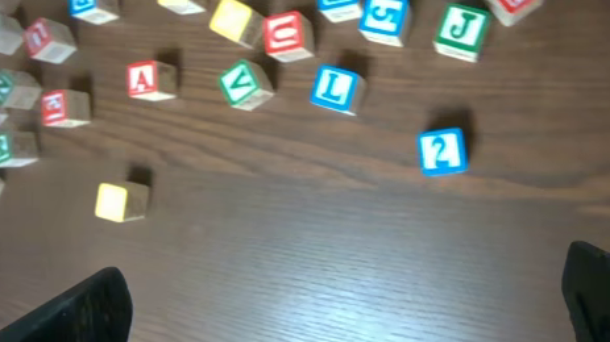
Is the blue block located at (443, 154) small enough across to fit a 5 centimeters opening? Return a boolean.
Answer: True
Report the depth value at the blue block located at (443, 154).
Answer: 29.3 centimeters.
